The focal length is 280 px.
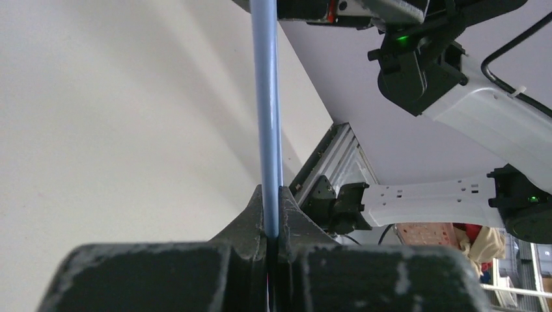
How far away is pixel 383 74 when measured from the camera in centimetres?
26.2

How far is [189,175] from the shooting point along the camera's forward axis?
431 millimetres

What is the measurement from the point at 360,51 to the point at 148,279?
0.721 m

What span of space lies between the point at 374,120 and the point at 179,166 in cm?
54.6

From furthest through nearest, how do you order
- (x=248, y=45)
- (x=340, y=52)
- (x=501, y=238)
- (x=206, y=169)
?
(x=501, y=238) > (x=340, y=52) > (x=248, y=45) > (x=206, y=169)

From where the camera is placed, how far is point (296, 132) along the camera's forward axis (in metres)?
0.637

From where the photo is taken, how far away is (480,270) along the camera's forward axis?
0.809m

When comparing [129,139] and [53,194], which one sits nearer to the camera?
[53,194]

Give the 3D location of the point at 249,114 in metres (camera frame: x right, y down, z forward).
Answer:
(-0.054, -0.082, 0.542)

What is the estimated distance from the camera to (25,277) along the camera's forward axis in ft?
0.933

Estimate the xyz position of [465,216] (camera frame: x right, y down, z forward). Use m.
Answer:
(0.264, 0.083, 0.390)

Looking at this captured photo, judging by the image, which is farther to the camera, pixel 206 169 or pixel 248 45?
pixel 248 45

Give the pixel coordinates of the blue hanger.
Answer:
[265, 97]

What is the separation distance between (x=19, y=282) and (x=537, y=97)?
842mm

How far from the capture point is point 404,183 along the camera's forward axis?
2.752 ft

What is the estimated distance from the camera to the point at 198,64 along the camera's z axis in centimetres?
47.6

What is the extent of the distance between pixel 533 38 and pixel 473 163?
1.011ft

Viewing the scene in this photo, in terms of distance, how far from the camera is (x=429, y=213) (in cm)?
42.3
